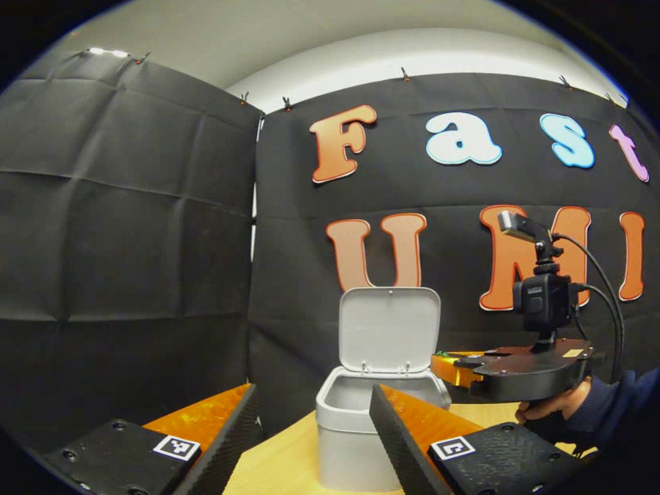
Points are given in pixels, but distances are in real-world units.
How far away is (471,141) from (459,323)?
689 mm

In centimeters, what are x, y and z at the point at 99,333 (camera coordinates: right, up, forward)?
(-59.3, -24.0, 41.2)

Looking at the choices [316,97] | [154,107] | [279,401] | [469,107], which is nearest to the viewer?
[154,107]

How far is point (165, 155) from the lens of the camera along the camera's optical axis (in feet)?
2.166

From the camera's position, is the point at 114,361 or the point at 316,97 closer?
the point at 114,361

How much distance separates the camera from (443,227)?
732mm

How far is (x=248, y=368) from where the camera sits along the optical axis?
2.903 feet

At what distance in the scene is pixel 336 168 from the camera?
95.7 cm

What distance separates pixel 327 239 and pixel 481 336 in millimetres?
668

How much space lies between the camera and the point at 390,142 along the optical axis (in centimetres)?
85.9

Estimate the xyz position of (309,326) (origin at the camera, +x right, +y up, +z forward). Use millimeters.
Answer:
(-76, -346, 923)

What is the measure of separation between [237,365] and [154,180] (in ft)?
2.677

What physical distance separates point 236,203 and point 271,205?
147mm

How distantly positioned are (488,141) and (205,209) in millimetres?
1038

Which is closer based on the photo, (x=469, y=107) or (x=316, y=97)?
(x=469, y=107)

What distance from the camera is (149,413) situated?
0.452m

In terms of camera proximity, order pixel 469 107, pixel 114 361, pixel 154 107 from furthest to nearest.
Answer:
pixel 469 107 → pixel 154 107 → pixel 114 361

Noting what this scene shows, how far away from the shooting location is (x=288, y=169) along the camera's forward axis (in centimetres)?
105.3

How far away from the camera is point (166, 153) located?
2.179 feet

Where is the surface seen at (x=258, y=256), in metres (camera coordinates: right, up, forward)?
(-0.289, -0.040, 0.989)

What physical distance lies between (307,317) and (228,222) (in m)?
0.516

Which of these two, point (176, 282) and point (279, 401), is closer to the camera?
point (176, 282)

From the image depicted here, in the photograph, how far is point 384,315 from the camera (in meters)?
0.520
